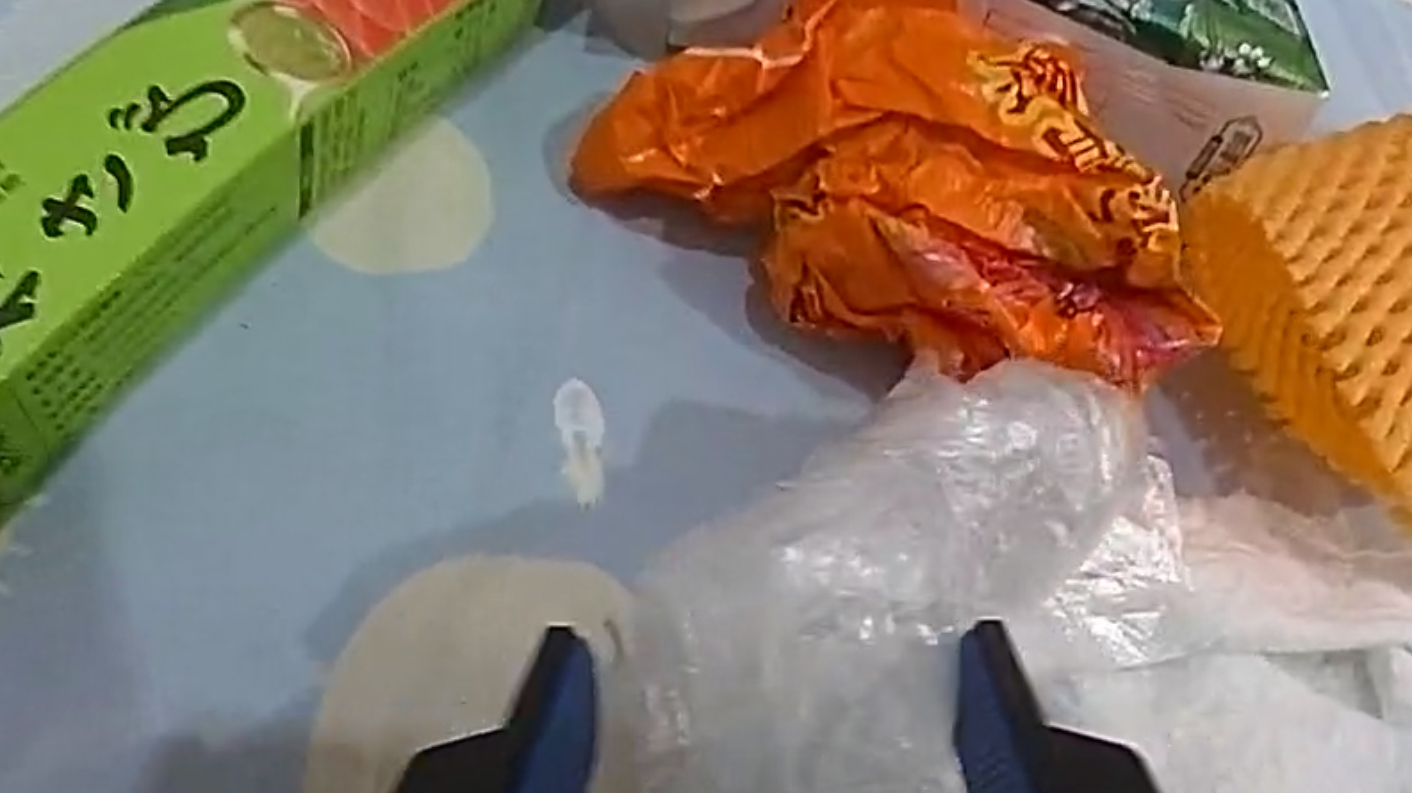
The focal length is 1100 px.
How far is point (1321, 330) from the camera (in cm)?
15.1
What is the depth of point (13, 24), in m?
0.177
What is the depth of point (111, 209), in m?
0.128
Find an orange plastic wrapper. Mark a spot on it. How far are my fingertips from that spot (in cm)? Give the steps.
Where the fingertips would meet: at (767, 649), depth ≈ 13.1 cm
Orange plastic wrapper: at (940, 200), depth ≈ 15.2 cm
Ahead = object depth - fingertip depth = 15.2 - 13.1 = 2.1 cm
Right of the fingertips ≈ 2.4 cm
Down from the fingertips ≈ -5.8 cm
Distance = √(ahead² + right² + down²) = √(2.1² + 2.4² + (-5.8)²) = 6.6 cm
